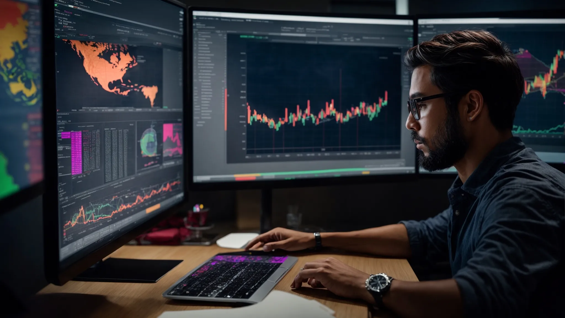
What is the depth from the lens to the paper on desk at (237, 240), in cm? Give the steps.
Edge pixels: (216, 243), (258, 234)
Real span across the line of sight ≈ 13.4 cm
Apparent span = √((258 - 216)² + (243 - 234)²) = 43 px
Focal length ≈ 450 px
Distance from the camera = focal length · real span / apparent span = 450 · 13.4 / 43 = 140.2 cm
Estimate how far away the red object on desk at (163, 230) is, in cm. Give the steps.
Edge pixels: (136, 244), (184, 223)
Real span across the line of sight ≈ 16.0 cm
Apparent span = √((184 - 136)² + (244 - 223)²) = 52 px
Distance from the camera = focal length · real span / apparent span = 450 · 16.0 / 52 = 138.5 cm
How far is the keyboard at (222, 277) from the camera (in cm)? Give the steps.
Edge pixels: (163, 295), (297, 259)
Real span across the line of sight ≈ 31.1 cm
Apparent span = √((297 - 163)² + (295 - 259)²) = 139 px
Distance from the camera = focal length · real span / apparent span = 450 · 31.1 / 139 = 100.7 cm
